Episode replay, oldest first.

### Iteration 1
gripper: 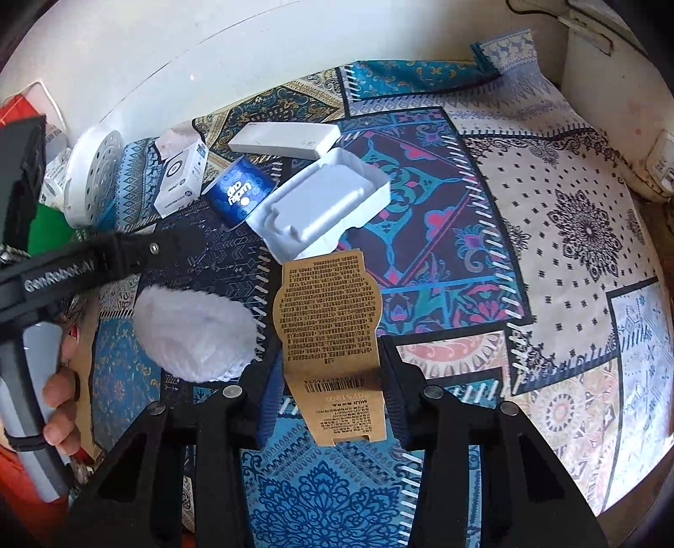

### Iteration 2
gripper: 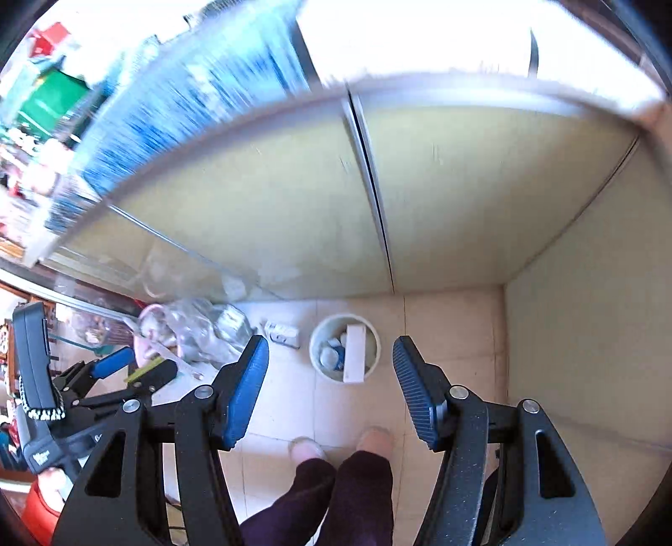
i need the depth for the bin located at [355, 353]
Its depth is about 62.4cm.

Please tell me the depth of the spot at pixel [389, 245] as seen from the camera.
Its depth is about 35.1cm.

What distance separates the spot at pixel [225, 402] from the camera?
About 6.7cm.

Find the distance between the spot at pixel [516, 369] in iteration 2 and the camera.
The camera is 52.4cm from the spot at pixel [516, 369] in iteration 2.

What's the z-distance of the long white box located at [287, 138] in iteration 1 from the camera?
Its depth is about 27.4cm.

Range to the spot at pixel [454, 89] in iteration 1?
Depth: 26.3cm.

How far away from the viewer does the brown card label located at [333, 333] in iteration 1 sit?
The camera is 10.5cm from the brown card label located at [333, 333] in iteration 1.

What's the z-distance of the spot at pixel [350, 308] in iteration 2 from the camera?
Approximately 79.2cm.

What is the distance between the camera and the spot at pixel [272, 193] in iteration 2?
The spot at pixel [272, 193] in iteration 2 sits about 23.0cm away.

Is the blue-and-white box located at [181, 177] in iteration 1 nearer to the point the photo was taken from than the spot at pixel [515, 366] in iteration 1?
no

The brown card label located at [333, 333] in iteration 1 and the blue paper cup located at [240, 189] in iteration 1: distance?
approx 16.7cm

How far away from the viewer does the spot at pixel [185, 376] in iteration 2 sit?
Depth: 77.7cm.

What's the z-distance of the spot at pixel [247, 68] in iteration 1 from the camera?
About 27.0cm from the camera.

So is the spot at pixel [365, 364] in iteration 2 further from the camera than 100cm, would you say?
no

